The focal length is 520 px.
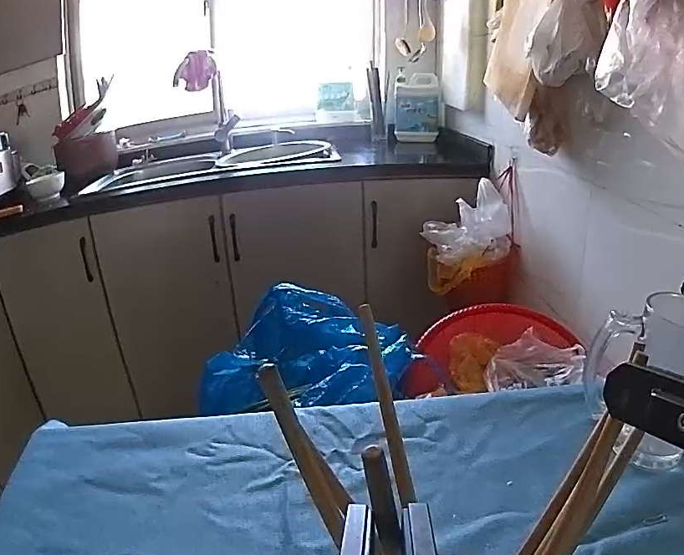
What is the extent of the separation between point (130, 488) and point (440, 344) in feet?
1.974

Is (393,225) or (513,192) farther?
(393,225)

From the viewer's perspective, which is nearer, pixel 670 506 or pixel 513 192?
pixel 670 506

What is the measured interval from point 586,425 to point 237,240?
1057 mm

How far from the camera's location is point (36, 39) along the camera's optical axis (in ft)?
4.953

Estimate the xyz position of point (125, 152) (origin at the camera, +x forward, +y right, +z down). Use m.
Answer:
(1.711, -0.774, -0.478)

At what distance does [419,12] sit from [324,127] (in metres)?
0.520

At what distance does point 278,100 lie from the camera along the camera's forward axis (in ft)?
5.944

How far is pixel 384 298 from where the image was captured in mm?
1445

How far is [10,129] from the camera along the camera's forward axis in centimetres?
159.6

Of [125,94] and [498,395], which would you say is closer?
[498,395]

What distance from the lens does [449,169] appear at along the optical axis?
1.324 metres

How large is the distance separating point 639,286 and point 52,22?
77.67 inches

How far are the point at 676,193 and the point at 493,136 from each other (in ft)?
2.372

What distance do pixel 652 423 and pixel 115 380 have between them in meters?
1.563

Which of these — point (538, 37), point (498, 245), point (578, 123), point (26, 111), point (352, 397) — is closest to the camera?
point (352, 397)

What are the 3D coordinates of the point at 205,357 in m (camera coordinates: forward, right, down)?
(1.452, -0.400, 0.221)

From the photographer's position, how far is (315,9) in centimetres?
170.7

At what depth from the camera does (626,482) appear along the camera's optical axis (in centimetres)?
37.5

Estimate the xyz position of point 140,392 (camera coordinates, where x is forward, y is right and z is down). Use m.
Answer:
(1.474, -0.628, 0.328)

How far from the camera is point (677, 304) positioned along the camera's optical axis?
1.286 feet

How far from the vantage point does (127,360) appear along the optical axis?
143.0 cm

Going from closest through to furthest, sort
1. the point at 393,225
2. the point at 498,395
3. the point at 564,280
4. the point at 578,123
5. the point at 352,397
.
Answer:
the point at 498,395
the point at 352,397
the point at 578,123
the point at 564,280
the point at 393,225
